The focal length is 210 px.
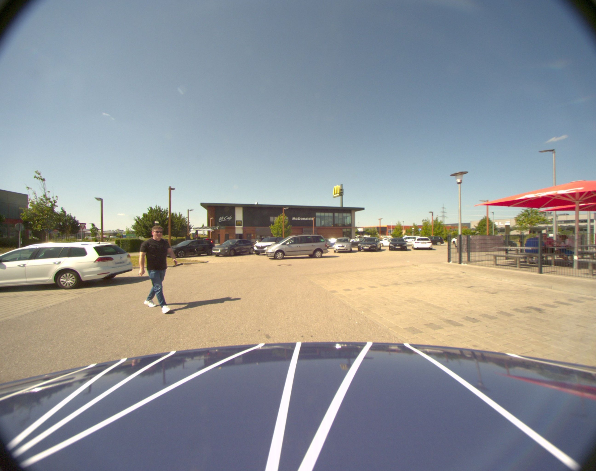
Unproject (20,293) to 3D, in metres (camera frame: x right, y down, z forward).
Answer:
(-9.23, 1.83, 6.93)

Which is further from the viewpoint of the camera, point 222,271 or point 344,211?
point 344,211

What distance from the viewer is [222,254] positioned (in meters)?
16.9

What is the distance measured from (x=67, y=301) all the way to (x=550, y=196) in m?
15.4

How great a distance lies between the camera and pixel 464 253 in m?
9.83

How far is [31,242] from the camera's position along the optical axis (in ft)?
141

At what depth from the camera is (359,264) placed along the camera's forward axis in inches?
455

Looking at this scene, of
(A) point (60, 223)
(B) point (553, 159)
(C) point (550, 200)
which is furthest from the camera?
(A) point (60, 223)

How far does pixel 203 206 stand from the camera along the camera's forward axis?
47.7 metres

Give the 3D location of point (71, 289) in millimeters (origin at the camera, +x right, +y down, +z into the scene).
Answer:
(-7209, 1642, 6615)

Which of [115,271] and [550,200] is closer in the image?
[115,271]

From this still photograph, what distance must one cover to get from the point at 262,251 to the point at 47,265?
12.3m

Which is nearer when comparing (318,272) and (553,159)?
(318,272)

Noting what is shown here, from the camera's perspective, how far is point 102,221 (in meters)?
22.3

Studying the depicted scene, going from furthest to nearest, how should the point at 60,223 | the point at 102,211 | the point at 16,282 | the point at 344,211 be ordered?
1. the point at 344,211
2. the point at 102,211
3. the point at 60,223
4. the point at 16,282

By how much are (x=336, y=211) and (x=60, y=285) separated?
5367 centimetres

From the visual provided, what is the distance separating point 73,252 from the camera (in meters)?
6.83

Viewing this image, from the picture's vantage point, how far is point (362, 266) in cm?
1078

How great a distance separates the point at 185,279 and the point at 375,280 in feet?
24.1

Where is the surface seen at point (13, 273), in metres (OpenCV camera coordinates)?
(-8.75, 1.09, 6.41)

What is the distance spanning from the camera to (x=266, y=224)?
51.7m

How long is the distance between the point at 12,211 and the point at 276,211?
191ft

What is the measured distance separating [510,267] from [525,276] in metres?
2.48
